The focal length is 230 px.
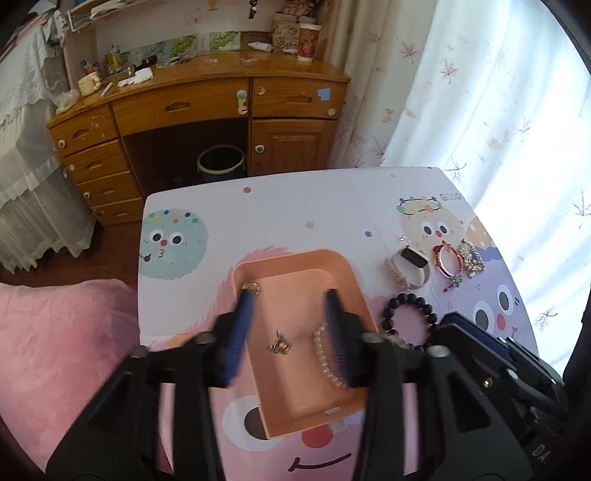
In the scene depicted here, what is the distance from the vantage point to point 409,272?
30.0 centimetres

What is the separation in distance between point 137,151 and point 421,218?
1.011m

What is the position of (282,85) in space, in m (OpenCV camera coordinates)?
(-0.025, -0.483, 0.637)

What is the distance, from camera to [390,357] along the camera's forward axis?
0.212ft

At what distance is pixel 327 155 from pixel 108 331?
3.195 feet

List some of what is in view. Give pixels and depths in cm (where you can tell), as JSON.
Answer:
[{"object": "red bracelet", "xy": [449, 261]}, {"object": "pink cushion", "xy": [67, 333]}, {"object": "peach tray", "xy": [292, 259], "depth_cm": 25.3}, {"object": "black bead bracelet", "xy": [410, 315]}, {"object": "small metal charm", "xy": [280, 343], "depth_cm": 22.8}, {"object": "wooden desk", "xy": [207, 107], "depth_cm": 64.2}]

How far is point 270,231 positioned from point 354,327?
0.238m

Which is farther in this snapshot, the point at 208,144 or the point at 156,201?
the point at 208,144

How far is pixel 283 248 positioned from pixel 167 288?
0.528 feet

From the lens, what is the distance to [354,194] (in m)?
0.380

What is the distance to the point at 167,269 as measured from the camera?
0.261 m

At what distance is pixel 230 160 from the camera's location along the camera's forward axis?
109.4 cm

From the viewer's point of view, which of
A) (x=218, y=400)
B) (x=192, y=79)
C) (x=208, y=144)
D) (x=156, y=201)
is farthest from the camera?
(x=208, y=144)

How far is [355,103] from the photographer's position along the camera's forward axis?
2.290 ft

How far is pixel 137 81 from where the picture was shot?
51.0cm

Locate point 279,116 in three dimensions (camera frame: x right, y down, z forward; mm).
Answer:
(-39, -413, 740)

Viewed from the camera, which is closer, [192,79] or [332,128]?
[192,79]

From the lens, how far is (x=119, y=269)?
2.874ft
